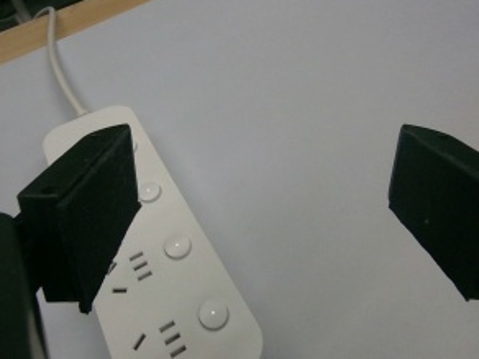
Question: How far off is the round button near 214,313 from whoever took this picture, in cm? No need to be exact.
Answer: around 17 centimetres

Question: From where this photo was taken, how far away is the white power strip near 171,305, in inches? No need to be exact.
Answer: around 7 inches

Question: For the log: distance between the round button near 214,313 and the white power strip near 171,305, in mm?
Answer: around 22 millimetres

